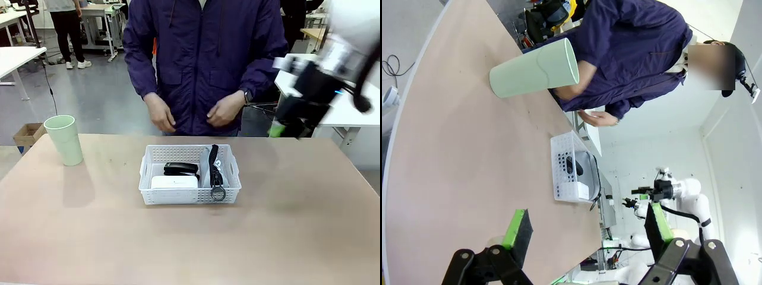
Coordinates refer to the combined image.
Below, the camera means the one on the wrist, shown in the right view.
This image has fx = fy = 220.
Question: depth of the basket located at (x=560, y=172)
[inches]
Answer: Around 24.4 in.

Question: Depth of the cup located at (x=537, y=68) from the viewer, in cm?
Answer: Around 35.2 cm.

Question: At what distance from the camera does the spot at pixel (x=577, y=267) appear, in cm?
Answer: Around 102.2 cm.

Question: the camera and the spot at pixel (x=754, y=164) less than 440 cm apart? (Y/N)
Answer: Y.

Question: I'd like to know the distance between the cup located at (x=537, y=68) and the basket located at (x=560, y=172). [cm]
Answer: Around 34.2 cm.

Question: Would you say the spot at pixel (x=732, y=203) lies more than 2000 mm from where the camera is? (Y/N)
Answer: Y.

